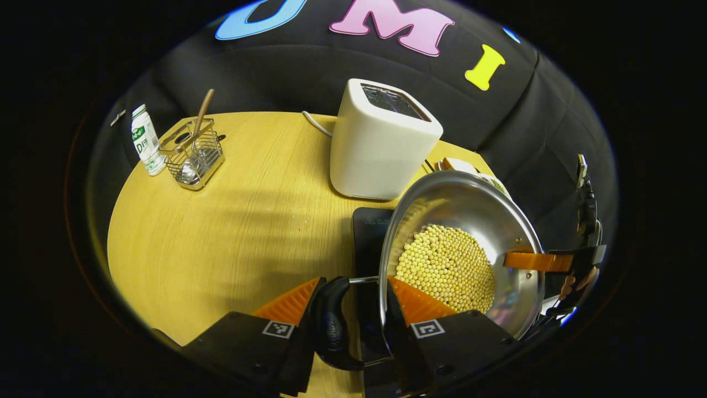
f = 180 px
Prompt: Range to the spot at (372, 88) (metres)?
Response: 0.269

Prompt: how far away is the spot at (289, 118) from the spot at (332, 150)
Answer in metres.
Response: 0.233

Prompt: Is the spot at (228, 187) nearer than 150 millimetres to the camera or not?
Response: no

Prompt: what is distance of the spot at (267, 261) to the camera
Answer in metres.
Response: 0.198

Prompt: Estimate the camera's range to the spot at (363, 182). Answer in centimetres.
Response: 26.1

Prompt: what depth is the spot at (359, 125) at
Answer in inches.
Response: 7.2

